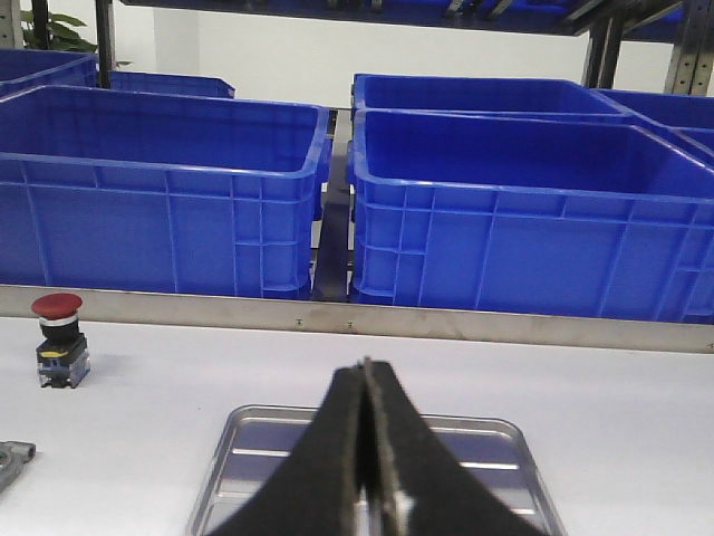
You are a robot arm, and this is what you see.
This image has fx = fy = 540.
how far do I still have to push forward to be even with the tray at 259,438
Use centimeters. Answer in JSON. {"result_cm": 25}
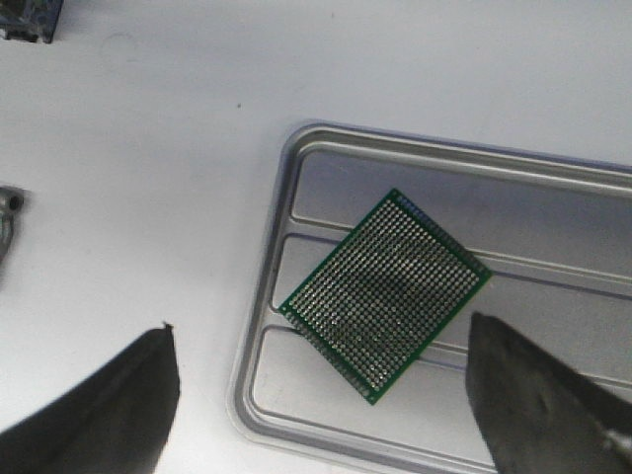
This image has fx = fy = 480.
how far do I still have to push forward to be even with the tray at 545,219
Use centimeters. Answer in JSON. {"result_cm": 11}
